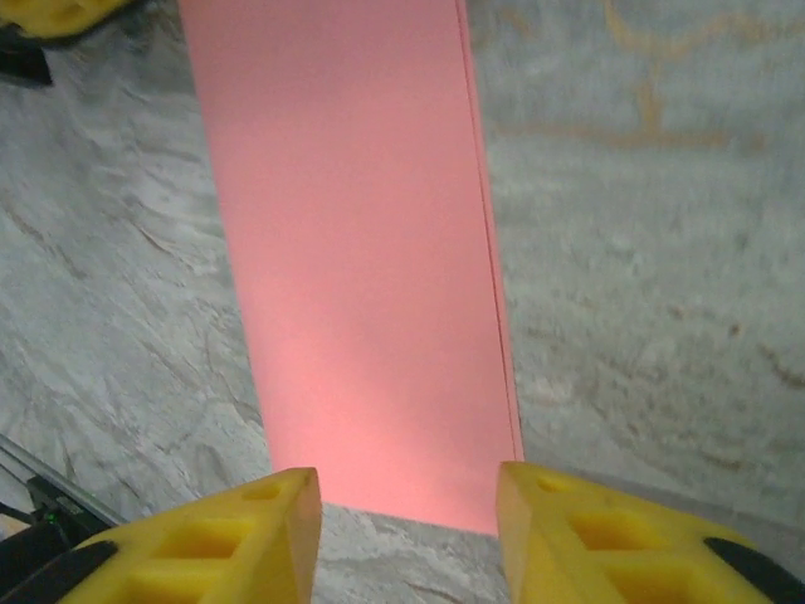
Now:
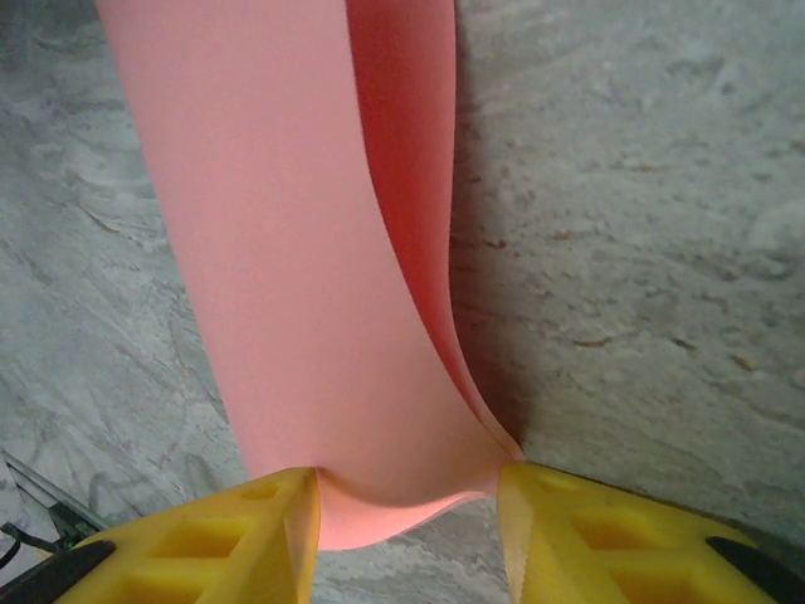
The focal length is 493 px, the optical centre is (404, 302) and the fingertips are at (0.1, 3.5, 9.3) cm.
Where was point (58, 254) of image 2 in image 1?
[99, 257]
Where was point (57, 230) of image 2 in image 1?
[103, 237]
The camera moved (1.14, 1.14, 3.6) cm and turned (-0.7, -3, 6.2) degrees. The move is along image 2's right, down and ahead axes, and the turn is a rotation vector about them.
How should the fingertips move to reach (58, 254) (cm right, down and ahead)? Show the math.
In image 1: (99, 257)
Lens distortion: small
Without the rotation = (99, 257) rotated by (0.7, 3, -6.2) degrees = (130, 283)
Disparity in x = 130 - 58 = 72 px
Pixels from centre = 130 - 404 = -274 px
Depth = (focal length * move right - pixels from centre * move ahead) / disparity = (493 * 1.14 - (-274) * 3.6) / 72 = (562.02 - (-986.4)) / 72 = 1548.42 / 72 = 21.5 cm
Right of the camera: about -15.3 cm
Down from the camera: about -2.1 cm
Offset = (right, down, depth) - fingertips = (-15.3, -2.1, 21.5) - (0.1, 3.5, 9.3) = (-15.4, -5.6, 12.2) cm
Would closing now pinch that exact spot? no
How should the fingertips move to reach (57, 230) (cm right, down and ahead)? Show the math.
In image 1: (103, 237)
Lens distortion: small
Without the rotation = (103, 237) rotated by (0.7, 3, -6.2) degrees = (132, 264)
Disparity in x = 132 - 57 = 75 px
Pixels from centre = 132 - 404 = -272 px
Depth = (focal length * move right - pixels from centre * move ahead) / disparity = (493 * 1.14 - (-272) * 3.6) / 75 = (562.02 - (-979.2)) / 75 = 1541.22 / 75 = 20.5 cm
Right of the camera: about -14.6 cm
Down from the camera: about -3.0 cm
Offset = (right, down, depth) - fingertips = (-14.6, -3.0, 20.5) - (0.1, 3.5, 9.3) = (-14.7, -6.5, 11.2) cm
Would closing now pinch that exact spot? no
